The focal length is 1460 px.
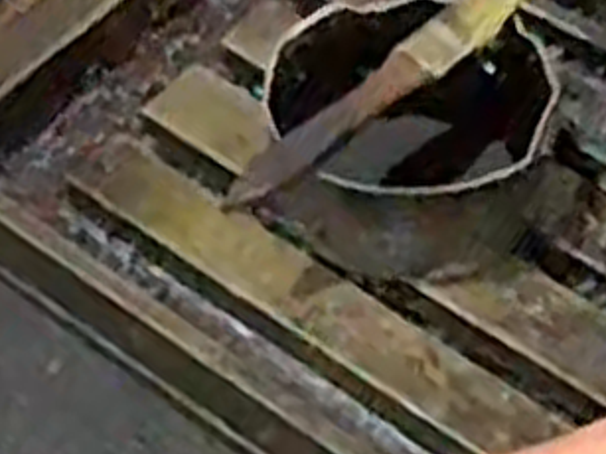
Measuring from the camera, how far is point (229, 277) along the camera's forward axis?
0.573m

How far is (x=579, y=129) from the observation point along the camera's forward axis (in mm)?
567

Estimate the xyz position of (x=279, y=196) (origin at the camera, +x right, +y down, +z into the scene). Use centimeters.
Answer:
(-0.9, -1.1, 53.4)

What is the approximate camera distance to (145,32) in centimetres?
67.4

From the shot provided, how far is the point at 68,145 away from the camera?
0.651 metres

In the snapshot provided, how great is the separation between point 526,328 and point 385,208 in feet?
0.233

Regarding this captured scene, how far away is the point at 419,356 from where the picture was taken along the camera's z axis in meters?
0.542

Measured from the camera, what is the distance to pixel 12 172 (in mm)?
636

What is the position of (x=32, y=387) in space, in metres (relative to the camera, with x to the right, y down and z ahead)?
(-0.273, 0.163, 1.493)

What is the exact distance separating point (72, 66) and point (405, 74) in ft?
0.562

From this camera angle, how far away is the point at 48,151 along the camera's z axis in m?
0.645

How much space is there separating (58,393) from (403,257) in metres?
0.981

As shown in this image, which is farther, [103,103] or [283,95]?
[103,103]

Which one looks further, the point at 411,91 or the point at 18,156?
the point at 18,156

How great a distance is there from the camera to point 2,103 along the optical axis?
63.2cm

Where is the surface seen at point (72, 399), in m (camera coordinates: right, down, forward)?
(-0.231, 0.173, 1.477)

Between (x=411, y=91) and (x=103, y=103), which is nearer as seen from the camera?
(x=411, y=91)

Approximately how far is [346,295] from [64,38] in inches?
6.98

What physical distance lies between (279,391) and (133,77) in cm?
18.5

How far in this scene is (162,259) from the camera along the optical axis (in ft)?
1.935

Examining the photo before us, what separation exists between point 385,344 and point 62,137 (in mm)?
191
